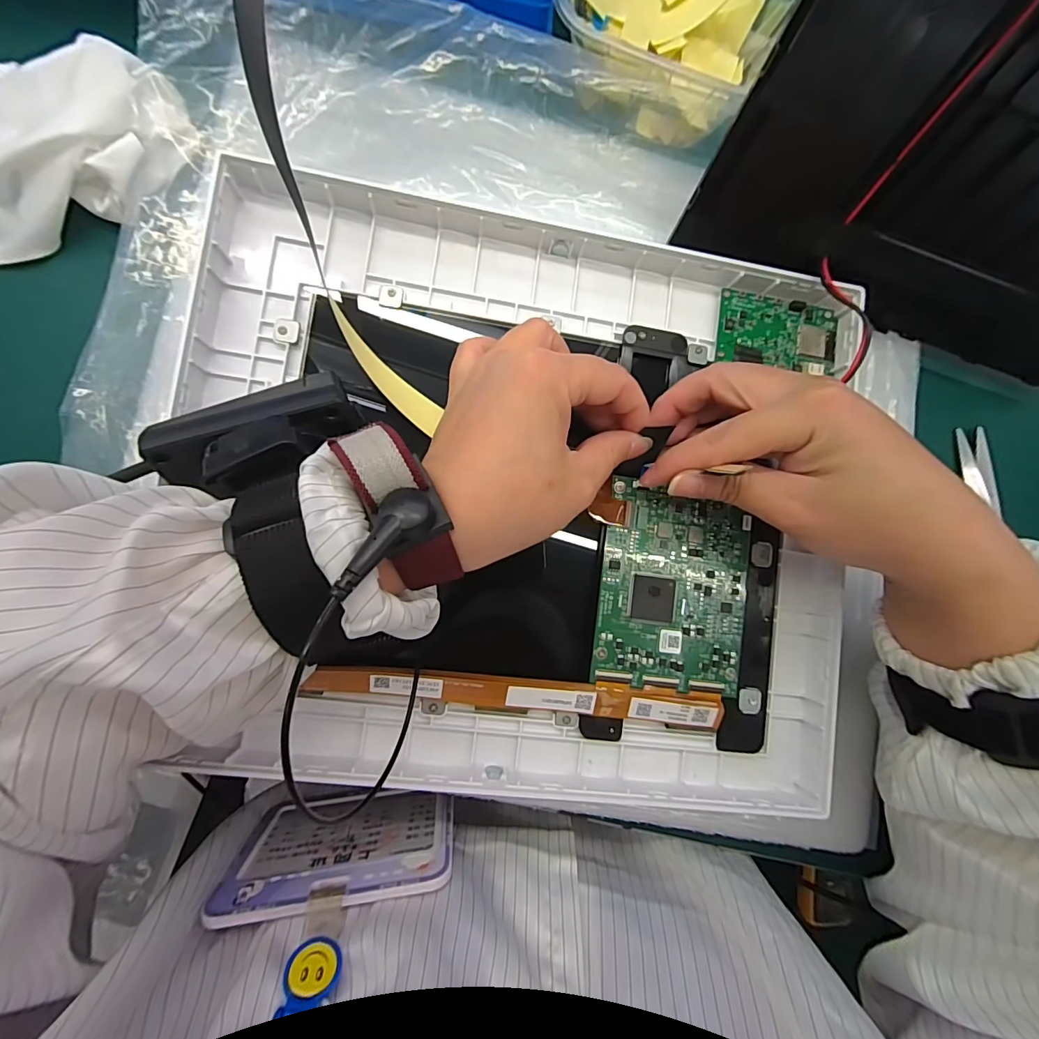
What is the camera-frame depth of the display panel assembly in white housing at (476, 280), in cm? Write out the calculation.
Edge pixels: (183, 302), (828, 302)
Actual size across the view ≈ 29.6 cm
Size in pixels = 828 − 183 = 645 px
Focal length ≈ 470 px
Depth = focal length × actual size / size in pixels = 470 × 29.6 / 645 = 21.6 cm
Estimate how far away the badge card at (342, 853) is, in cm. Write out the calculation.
Edge pixels: (204, 904), (452, 861)
Actual size across the view ≈ 11.9 cm
Size in pixels = √((452 − 204)² + (904 − 861)²) = 252 px
Depth = focal length × actual size / size in pixels = 470 × 11.9 / 252 = 22.2 cm
